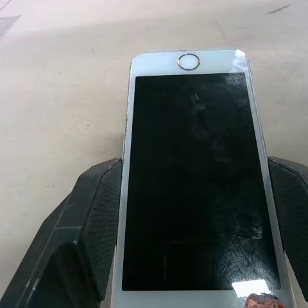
The spot at (86, 84) vs the smartphone near (190, 173), which is nearer the lens? Tell me briefly. The smartphone near (190, 173), by the look of it.
Say the depth of the spot at (215, 137). Roughly is fine. Tell me briefly. Maybe 0.10m.
The spot at (181, 21) — depth? Roughly is fine. Tell me briefly. 0.20m.
Where along the depth axis is the spot at (132, 157), counting from the camera? Roughly is fine. Tell me briefly. About 0.10m.
depth of the spot at (218, 145)
Roughly is fine. Tell me briefly. Its depth is about 0.10m.
Which would the camera see as farther away: the spot at (34, 208) or the spot at (153, 15)? Tell me briefly. The spot at (153, 15), it's more distant.
